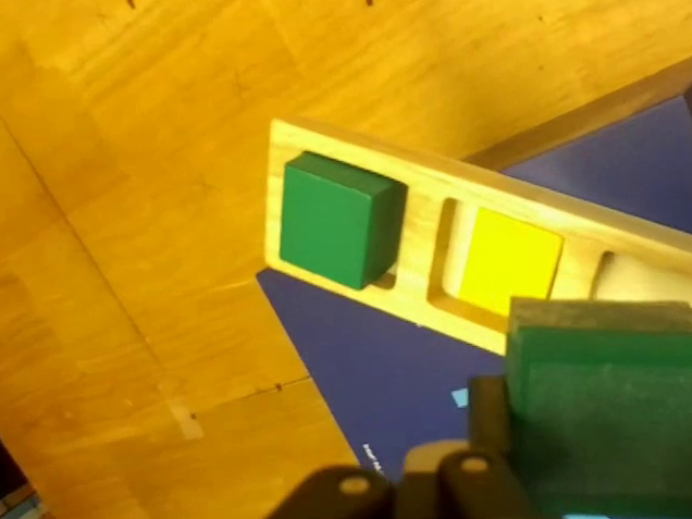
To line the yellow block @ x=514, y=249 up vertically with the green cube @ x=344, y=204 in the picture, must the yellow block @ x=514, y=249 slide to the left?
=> yes
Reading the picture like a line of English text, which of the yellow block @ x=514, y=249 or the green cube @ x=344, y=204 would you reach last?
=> the yellow block
